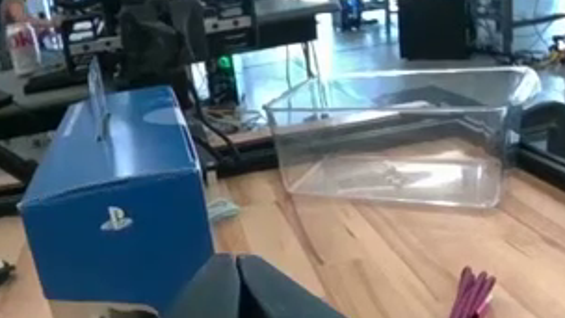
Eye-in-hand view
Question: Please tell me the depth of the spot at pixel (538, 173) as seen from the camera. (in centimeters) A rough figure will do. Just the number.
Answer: 63

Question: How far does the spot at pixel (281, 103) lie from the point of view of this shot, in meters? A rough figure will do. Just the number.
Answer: 0.65

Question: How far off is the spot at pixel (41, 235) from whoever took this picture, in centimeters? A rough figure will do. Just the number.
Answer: 20

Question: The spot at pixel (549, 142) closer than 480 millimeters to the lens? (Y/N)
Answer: N

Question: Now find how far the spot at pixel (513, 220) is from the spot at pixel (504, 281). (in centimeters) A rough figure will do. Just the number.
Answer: 10

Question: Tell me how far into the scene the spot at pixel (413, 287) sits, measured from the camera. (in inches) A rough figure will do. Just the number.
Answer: 18

